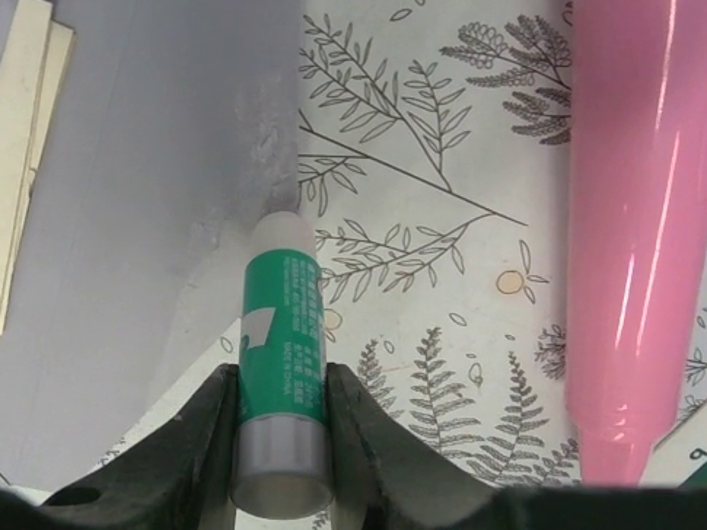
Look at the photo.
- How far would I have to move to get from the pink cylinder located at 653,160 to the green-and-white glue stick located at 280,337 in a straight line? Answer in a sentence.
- The Euclidean distance from the pink cylinder located at 653,160 to the green-and-white glue stick located at 280,337 measures 0.094 metres.
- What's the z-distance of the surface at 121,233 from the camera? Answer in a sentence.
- From the lens, the surface at 121,233 is about 0.168 metres away.
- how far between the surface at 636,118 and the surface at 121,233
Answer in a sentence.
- The surface at 636,118 and the surface at 121,233 are 0.130 metres apart.
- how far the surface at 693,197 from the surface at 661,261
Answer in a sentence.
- A string stretched from the surface at 693,197 to the surface at 661,261 would measure 0.018 metres.
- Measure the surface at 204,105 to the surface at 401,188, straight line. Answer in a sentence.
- Going straight from the surface at 204,105 to the surface at 401,188 covers 0.058 metres.
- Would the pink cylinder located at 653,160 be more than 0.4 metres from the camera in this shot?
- no
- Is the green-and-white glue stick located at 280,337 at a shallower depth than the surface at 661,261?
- yes
